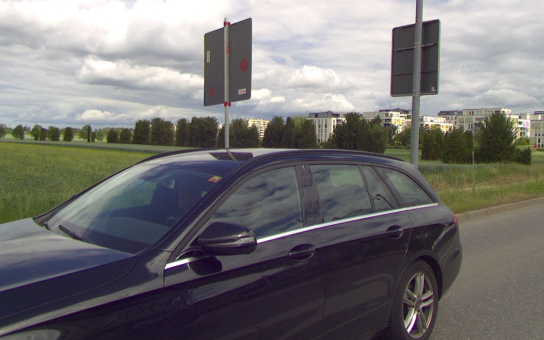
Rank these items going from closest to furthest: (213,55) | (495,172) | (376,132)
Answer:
(213,55) → (495,172) → (376,132)

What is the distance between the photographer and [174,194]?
12.5 feet

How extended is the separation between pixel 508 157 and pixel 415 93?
1479 inches

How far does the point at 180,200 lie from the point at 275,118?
207 ft

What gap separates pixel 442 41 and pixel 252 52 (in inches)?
252

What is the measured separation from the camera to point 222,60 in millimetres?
6306

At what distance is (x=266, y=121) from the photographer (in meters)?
67.5

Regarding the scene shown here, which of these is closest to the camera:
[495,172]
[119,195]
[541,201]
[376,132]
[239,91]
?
[119,195]

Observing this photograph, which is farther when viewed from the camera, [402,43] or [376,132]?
[376,132]

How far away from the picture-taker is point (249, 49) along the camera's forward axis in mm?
5934

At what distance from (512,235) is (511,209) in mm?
3477

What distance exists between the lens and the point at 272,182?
3206mm

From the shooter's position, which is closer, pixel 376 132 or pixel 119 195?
pixel 119 195

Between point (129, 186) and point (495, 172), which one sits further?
point (495, 172)

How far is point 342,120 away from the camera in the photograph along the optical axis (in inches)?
2246

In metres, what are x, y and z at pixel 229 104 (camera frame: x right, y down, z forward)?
(-0.56, -0.83, 6.17)

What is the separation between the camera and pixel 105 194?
11.2 feet

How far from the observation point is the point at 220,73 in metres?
6.33

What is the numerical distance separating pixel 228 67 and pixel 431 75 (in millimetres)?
6408

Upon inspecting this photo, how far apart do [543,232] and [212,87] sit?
633 cm

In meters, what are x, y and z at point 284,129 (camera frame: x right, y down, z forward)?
(1.54, -5.37, 65.27)

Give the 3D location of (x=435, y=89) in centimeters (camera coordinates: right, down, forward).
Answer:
(360, -173, 1091)

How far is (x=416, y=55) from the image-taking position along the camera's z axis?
435 inches
